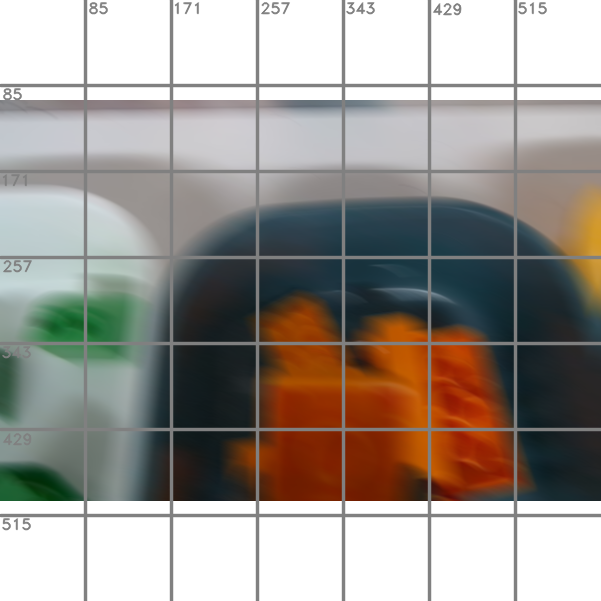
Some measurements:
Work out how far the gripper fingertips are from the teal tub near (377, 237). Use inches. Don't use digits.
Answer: Four inches.
